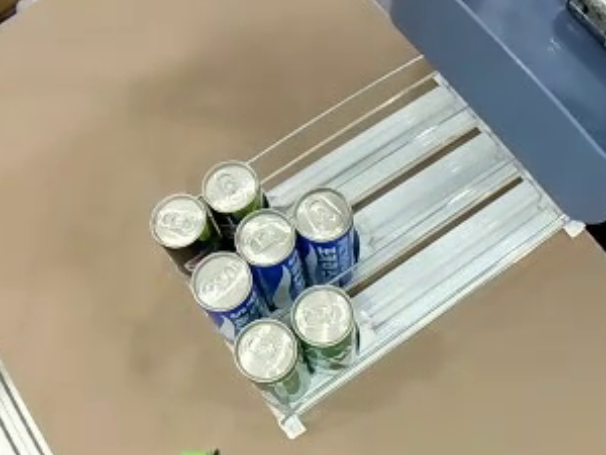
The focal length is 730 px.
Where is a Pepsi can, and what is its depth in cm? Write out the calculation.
Pixel: (267, 233)
Endpoints: (250, 270), (295, 247)
Span in the image = sqrt((295 - 250)**2 + (270 - 247)**2) = 51 px
Actual span ~ 4.3 cm
Depth = focal length * actual span / span in the image = 730 * 4.3 / 51 = 61.5 cm
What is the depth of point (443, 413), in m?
0.703
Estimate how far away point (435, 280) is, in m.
0.742
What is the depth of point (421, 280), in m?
0.742
